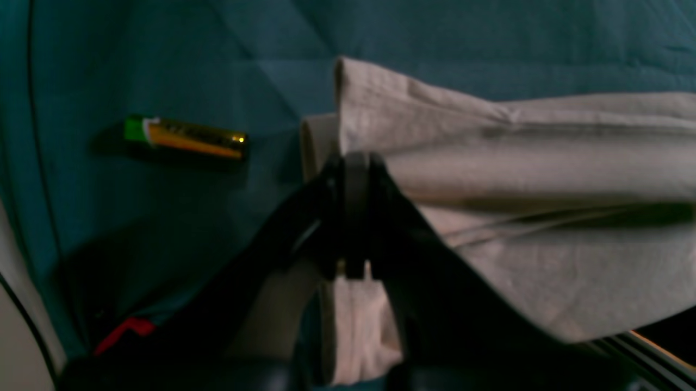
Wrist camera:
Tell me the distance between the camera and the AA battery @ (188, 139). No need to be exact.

The z-distance from the camera to the AA battery @ (188, 139) is 5 inches.

